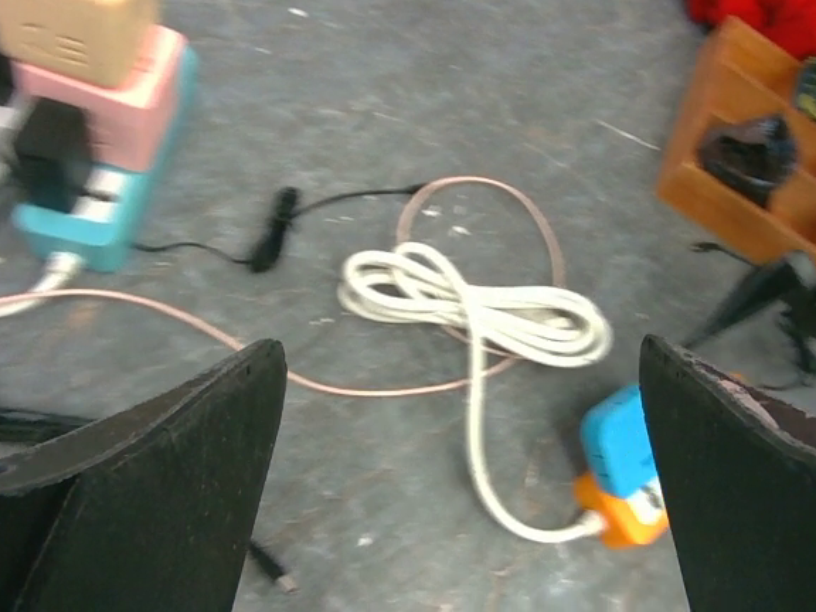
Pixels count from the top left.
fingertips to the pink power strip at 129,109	24.8 cm
